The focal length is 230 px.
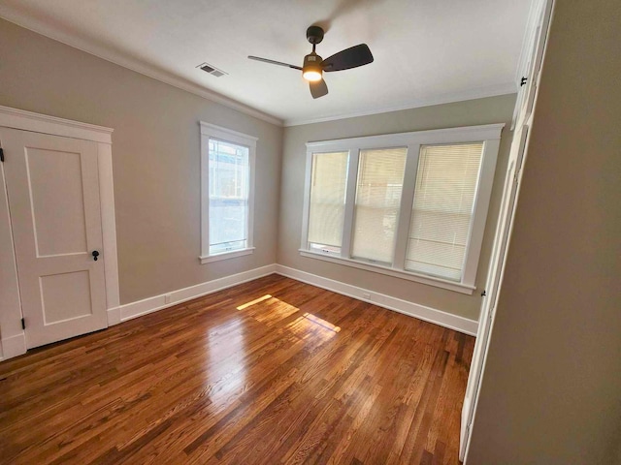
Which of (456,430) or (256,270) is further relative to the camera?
(256,270)

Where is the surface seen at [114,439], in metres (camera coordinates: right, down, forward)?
(-1.21, 1.28, 1.44)

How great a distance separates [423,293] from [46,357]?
4.05 metres

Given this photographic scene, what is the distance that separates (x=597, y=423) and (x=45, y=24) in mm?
4351

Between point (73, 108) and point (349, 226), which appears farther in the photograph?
point (349, 226)

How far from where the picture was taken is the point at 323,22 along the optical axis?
178 cm

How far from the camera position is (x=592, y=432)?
95 centimetres

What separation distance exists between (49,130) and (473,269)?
455 cm

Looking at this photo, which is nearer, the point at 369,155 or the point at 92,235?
the point at 92,235

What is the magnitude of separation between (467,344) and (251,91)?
4.07 m

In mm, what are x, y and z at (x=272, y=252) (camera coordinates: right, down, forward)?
(-765, 397, 4648)

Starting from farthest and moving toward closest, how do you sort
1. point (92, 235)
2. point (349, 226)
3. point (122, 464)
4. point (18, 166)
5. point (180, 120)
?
1. point (349, 226)
2. point (180, 120)
3. point (92, 235)
4. point (18, 166)
5. point (122, 464)

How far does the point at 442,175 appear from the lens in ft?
9.60

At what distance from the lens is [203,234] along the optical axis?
11.2 ft

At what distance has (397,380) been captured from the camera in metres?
2.07

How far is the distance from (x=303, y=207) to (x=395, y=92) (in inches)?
87.0

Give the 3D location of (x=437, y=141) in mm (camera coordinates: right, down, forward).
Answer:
(1567, -1123, 2883)

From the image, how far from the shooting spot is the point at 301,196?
167 inches

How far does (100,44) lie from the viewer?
7.25 feet

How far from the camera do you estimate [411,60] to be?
7.19 feet

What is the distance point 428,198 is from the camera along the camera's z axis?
302cm

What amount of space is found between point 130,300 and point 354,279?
3003 mm

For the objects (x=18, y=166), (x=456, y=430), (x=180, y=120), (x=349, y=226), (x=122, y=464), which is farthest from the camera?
(x=349, y=226)
